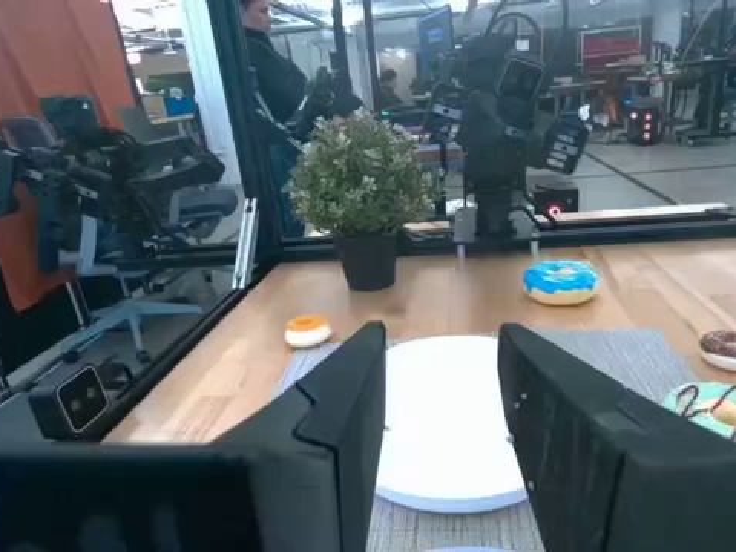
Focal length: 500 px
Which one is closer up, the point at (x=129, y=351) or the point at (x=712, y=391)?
the point at (x=712, y=391)
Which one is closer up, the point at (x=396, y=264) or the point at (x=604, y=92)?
the point at (x=396, y=264)
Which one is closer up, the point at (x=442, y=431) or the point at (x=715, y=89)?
the point at (x=442, y=431)
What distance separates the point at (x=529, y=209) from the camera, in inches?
about 29.1 inches
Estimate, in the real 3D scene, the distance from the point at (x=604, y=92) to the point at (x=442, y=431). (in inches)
about 155.2 inches
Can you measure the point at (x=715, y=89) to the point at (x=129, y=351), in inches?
about 175.6 inches
